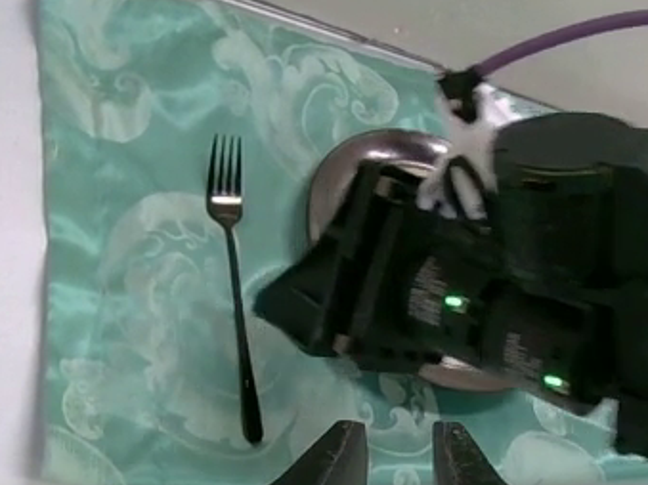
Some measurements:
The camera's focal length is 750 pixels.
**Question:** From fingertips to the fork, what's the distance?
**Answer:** 38 cm

